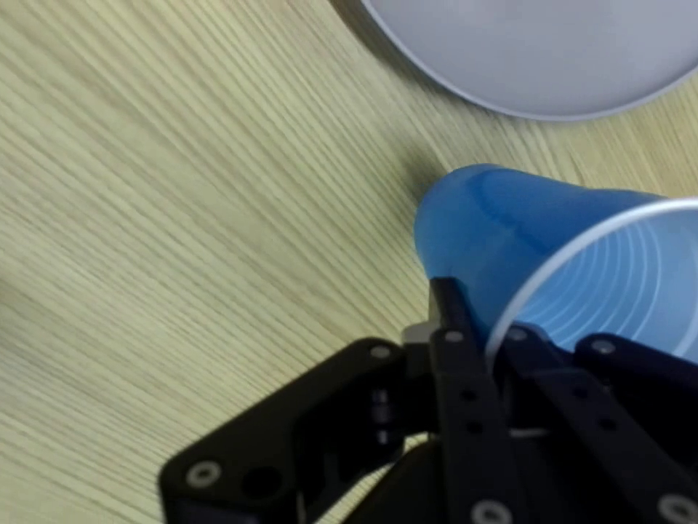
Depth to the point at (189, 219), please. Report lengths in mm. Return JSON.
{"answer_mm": 241}
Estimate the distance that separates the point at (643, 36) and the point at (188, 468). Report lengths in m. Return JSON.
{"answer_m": 0.282}
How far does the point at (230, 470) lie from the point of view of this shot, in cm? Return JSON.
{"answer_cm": 8.5}
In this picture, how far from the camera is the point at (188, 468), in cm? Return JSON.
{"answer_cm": 8.6}
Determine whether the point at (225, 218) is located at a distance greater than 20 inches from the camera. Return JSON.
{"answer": false}
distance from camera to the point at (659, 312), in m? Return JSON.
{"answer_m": 0.183}
